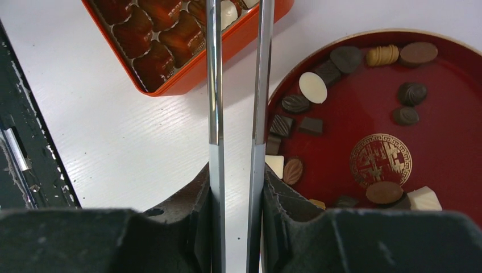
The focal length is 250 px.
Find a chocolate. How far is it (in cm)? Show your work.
Position in the image: (412, 90)
Edges: (412, 82), (412, 106)
Apparent size = 106 - 82 = 24 px
Physical size ≈ 2.6 cm
Distance = focal length * physical size / apparent size = 250 * 2.6 / 24 = 27.1 cm
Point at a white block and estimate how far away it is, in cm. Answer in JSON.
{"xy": [424, 200], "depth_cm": 26.8}
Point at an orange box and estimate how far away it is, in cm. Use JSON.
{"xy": [240, 33], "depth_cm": 26.0}
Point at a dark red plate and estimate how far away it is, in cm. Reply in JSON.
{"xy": [426, 153], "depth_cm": 28.4}
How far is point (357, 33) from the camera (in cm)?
27.7
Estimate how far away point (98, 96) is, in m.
0.35
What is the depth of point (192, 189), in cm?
9.7
